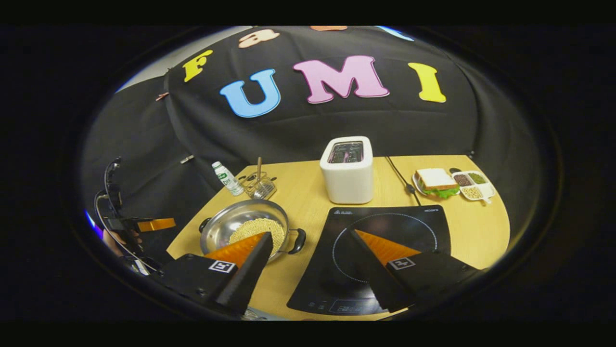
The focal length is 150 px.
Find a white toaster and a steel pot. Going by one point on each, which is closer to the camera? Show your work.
White toaster: at (348, 170), depth ≈ 31.7 cm
Steel pot: at (226, 224), depth ≈ 40.7 cm
Depths: 31.7 < 40.7
Answer: white toaster
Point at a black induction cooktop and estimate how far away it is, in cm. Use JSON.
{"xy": [385, 226], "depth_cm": 25.5}
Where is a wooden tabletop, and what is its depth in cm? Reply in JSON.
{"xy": [282, 283], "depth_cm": 25.6}
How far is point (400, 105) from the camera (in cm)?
43.7
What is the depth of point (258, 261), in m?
0.094
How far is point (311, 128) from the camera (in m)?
0.671
